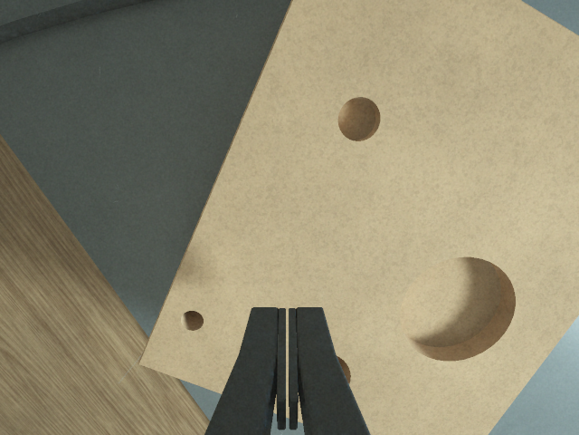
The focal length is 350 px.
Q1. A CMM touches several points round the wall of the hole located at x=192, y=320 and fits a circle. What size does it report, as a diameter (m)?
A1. Roughly 0.008 m.

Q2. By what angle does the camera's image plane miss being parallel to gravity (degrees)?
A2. Roughly 75°.

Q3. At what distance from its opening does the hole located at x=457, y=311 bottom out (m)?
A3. Roughly 0.009 m.

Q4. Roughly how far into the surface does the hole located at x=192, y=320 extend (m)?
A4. Roughly 0.009 m.

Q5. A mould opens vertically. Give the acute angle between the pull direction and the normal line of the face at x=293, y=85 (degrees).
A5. Roughly 0°.

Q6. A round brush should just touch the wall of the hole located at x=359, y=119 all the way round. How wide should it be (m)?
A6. Roughly 0.014 m.

